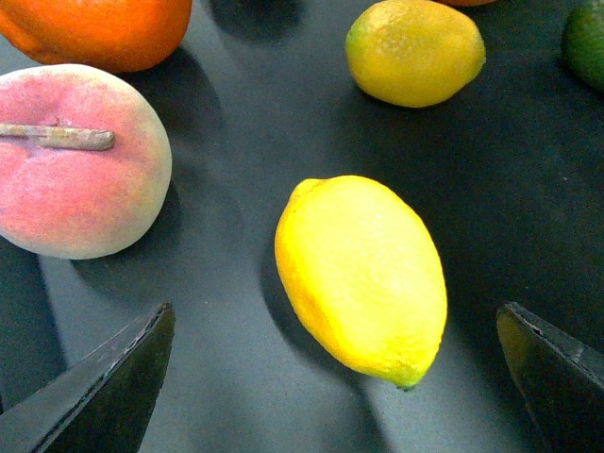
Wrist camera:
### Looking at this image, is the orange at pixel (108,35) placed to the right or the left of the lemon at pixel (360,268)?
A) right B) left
B)

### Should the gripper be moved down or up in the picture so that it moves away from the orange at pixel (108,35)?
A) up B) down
B)

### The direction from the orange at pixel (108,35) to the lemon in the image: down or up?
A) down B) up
A)

